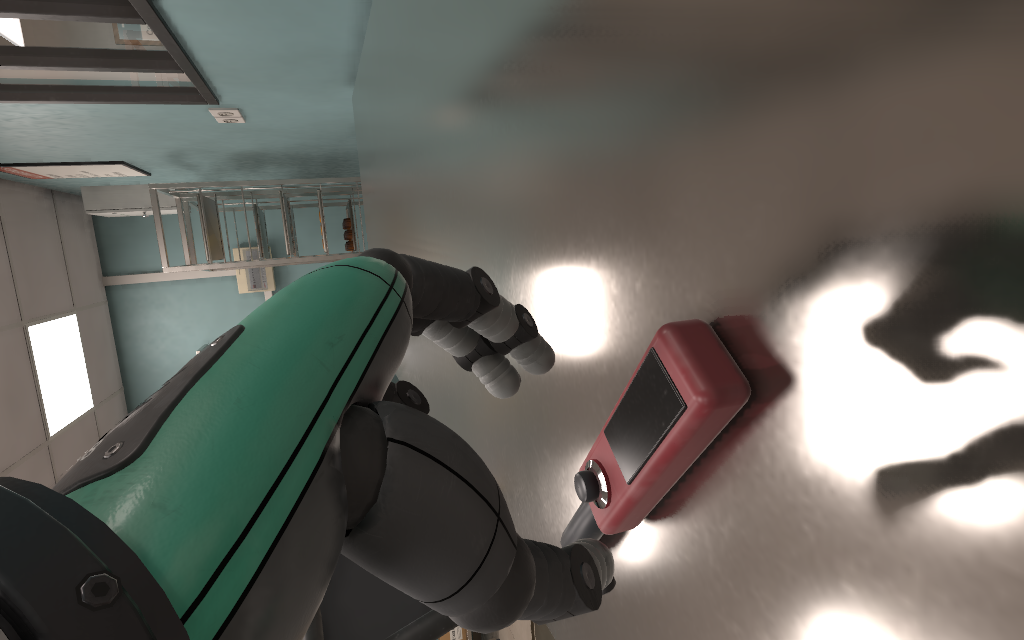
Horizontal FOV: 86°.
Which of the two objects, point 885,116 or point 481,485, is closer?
point 481,485

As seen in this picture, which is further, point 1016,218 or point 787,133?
point 787,133

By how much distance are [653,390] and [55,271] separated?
12.583ft

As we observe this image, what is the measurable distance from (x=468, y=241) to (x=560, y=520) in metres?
0.261

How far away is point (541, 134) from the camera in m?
0.323

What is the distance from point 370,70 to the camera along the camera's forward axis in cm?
104.8

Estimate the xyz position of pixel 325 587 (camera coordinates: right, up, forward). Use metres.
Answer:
(-0.028, -0.040, 0.083)

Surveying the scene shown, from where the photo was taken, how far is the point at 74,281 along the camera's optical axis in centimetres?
324.9

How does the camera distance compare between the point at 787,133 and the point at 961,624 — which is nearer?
the point at 961,624

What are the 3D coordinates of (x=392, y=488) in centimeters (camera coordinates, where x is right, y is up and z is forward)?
(-2.0, -2.9, 9.4)

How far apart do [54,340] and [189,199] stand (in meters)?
1.028

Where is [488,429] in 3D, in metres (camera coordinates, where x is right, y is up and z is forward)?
(-0.022, -0.103, 0.519)

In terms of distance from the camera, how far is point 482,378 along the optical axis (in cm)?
21.3

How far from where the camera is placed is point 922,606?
0.447 feet

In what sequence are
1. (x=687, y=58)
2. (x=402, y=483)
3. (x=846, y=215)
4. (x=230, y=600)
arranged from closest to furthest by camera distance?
(x=230, y=600) → (x=402, y=483) → (x=846, y=215) → (x=687, y=58)

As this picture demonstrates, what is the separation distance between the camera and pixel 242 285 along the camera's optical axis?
3888mm

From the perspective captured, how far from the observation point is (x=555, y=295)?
1.085 ft

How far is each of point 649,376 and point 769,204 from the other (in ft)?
0.231

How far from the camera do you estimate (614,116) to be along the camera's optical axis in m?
0.245

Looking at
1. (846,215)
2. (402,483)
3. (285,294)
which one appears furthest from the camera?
(846,215)

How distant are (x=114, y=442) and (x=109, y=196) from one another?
3.817 m

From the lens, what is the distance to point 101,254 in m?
3.655

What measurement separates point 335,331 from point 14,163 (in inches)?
118.61
